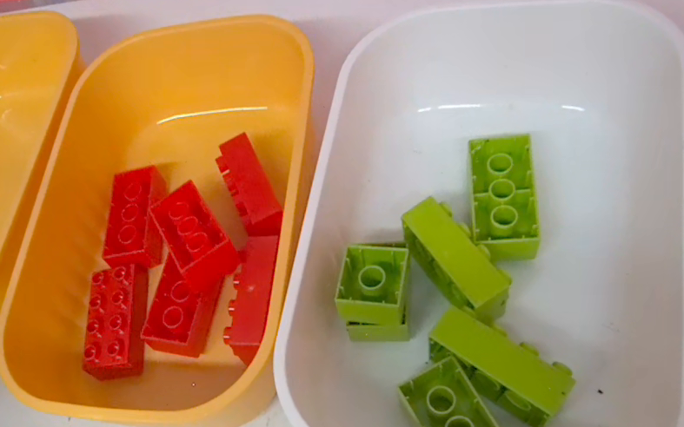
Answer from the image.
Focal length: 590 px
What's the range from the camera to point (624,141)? 363 millimeters.
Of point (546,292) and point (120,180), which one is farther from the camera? Point (120,180).
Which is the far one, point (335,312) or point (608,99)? Point (608,99).
